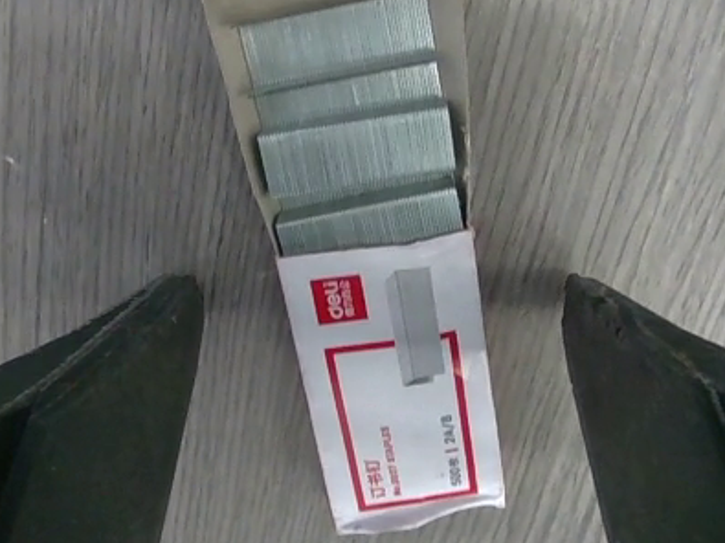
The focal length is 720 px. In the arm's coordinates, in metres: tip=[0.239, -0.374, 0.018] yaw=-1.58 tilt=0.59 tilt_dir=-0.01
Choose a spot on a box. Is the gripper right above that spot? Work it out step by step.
Box: pixel (401, 398)
Going straight down, the gripper lands at: (380, 293)
Offset right in the image ≈ 0.004 m
Offset up in the image ≈ -0.021 m
Image right, in the arm's axes = (cos(yaw), sin(yaw)) = (cos(-1.58), sin(-1.58)) = (-0.009, -1.000)
Image up, in the arm's axes = (-sin(yaw), cos(yaw)) = (1.000, -0.009)
Move = offset right × image right + offset up × image up = 0.004 × (-0.009, -1.000) + (-0.021) × (1.000, -0.009) = (-0.021, -0.004) m
New position = tip + move = (0.239, -0.374) + (-0.021, -0.004) = (0.218, -0.378) m
Distance to move = √((-0.021)² + (-0.004)²) = 0.021 m
Lined up (within 0.02 m)? 0.021 ≥ 0.02, so no
